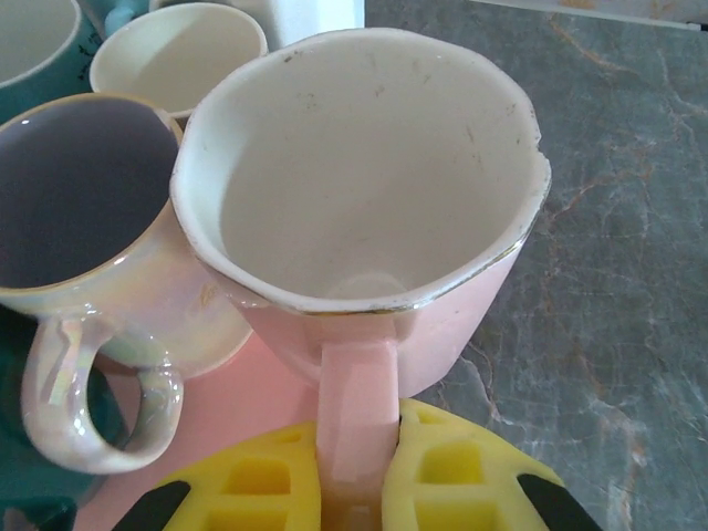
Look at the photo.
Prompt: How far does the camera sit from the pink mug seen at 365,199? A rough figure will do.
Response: Roughly 15 centimetres.

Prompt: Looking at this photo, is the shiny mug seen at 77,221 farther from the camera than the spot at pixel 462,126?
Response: yes

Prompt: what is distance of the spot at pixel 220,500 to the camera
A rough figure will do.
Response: Around 6 centimetres.

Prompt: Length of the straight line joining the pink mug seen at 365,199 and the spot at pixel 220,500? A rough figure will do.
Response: roughly 11 centimetres

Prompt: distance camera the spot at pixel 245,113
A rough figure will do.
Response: Its depth is about 12 centimetres.

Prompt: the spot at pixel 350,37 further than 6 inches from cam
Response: no

